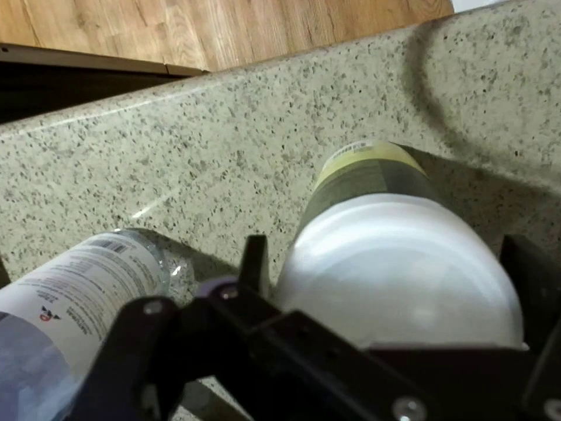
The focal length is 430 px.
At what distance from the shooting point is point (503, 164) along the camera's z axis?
32.2 cm

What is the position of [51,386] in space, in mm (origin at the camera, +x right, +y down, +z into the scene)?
(-118, 91, 230)

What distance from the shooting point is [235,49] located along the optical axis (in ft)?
3.769

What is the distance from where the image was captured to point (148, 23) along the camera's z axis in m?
1.162

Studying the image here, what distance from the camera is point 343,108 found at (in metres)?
0.328

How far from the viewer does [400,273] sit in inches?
5.08

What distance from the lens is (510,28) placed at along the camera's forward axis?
297 mm

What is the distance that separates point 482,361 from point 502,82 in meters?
0.279

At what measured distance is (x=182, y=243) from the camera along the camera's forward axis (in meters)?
0.375

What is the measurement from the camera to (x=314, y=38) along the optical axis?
111.1cm

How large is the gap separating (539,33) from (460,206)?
0.445 ft

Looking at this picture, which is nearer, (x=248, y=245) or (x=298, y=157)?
(x=248, y=245)

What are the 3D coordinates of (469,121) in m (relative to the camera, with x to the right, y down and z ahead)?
(0.143, -0.068, 0.317)

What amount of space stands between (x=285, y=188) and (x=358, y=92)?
95mm

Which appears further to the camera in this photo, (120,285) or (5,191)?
(5,191)

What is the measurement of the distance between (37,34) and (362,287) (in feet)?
4.515
